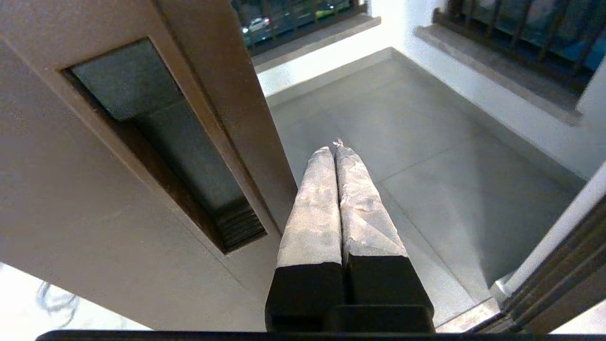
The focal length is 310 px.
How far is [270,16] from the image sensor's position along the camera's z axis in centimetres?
165.3

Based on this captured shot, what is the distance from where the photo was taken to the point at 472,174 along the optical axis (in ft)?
4.334

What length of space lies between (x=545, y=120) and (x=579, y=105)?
0.468 feet

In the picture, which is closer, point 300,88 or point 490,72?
point 490,72

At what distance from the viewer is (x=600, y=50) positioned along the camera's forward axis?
103.4cm

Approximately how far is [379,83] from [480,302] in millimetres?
1249

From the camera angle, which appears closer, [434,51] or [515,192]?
[515,192]

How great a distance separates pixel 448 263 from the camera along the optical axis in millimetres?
1113

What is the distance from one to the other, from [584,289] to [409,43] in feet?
4.847

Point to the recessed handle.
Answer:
[161,142]

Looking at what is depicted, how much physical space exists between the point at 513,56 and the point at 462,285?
953 mm

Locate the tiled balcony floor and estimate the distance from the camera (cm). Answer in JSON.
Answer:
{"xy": [426, 156], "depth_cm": 142.4}

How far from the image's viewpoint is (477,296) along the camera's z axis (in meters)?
1.029

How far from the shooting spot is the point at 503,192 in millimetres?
1246

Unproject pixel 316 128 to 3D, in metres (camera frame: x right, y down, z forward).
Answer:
(0.076, -0.259, 1.658)

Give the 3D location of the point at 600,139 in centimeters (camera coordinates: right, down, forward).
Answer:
(99.1, -12.3, 101.3)

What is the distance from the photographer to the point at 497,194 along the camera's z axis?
4.081 feet

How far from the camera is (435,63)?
5.312 feet
